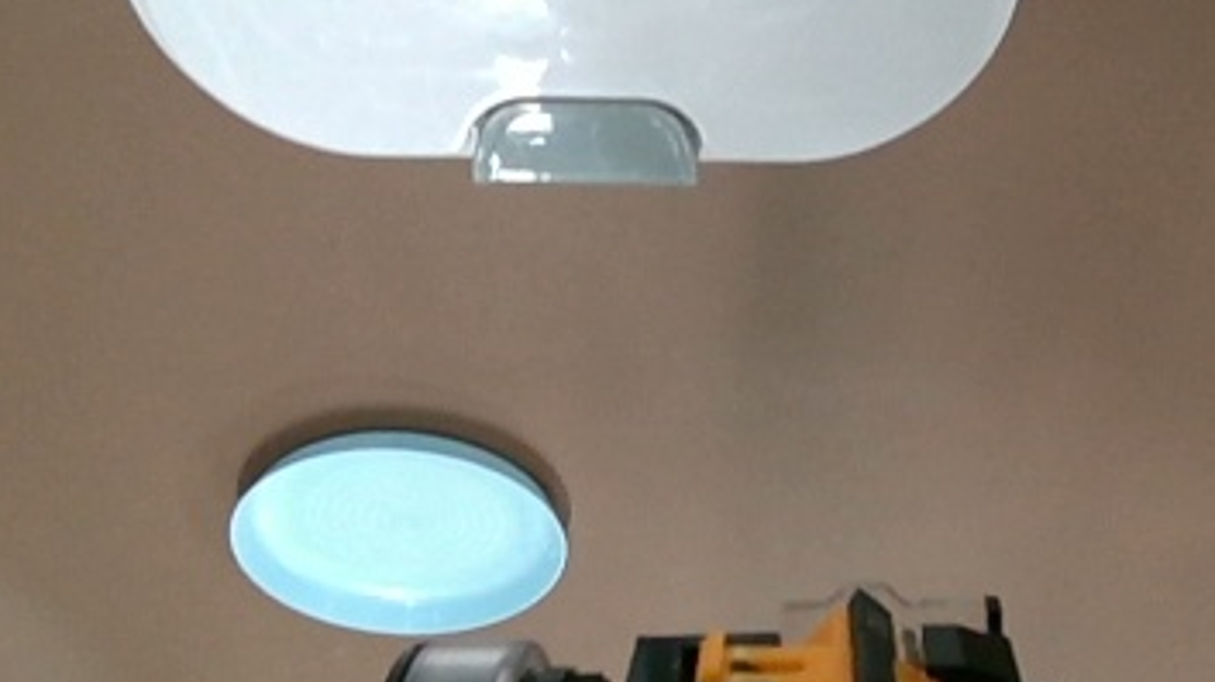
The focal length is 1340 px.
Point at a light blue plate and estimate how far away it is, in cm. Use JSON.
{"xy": [387, 528], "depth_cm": 75.2}
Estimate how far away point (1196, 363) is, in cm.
71.4
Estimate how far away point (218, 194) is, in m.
0.58
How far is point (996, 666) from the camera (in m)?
0.14
